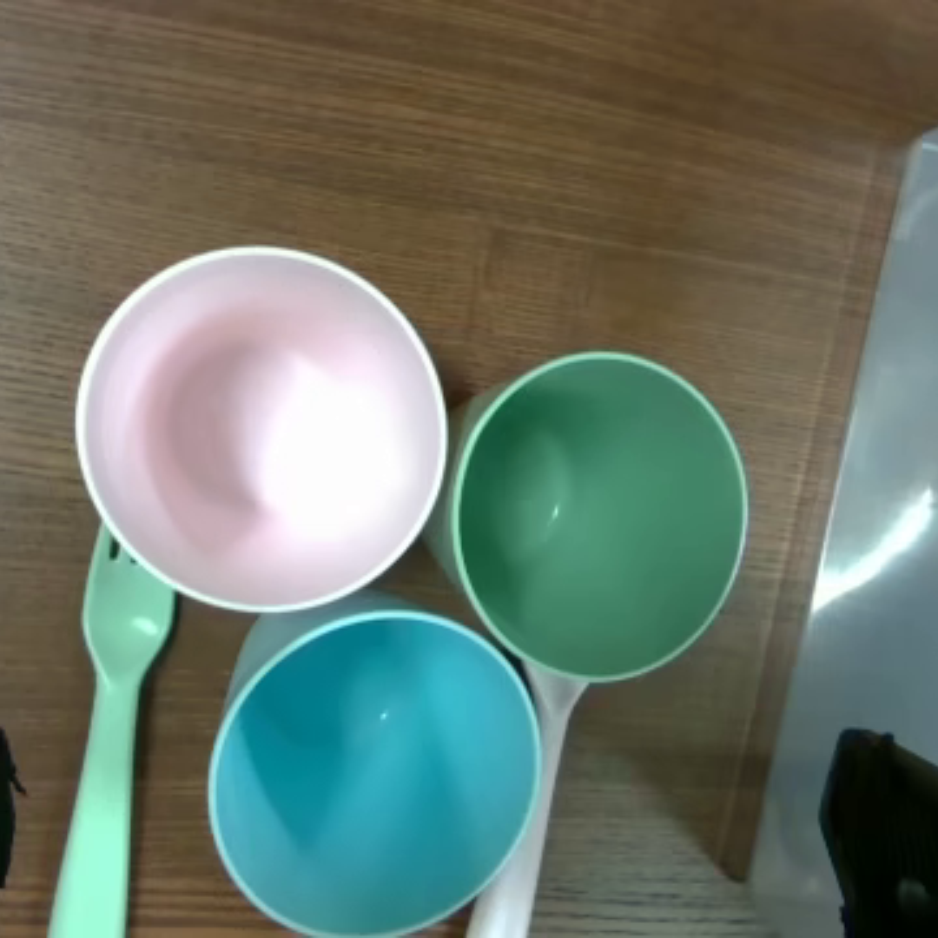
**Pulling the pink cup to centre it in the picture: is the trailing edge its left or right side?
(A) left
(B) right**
A

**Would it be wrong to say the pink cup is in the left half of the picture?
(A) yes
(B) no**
B

